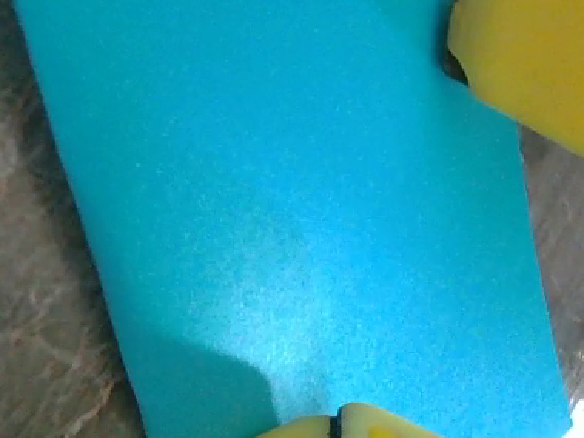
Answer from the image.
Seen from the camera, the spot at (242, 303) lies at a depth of 3.1 inches.
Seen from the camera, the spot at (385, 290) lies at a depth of 3.9 inches.
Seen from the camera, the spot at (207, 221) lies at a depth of 2.9 inches.
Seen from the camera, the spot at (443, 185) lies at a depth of 4.2 inches.
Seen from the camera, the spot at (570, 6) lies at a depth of 3.2 inches.
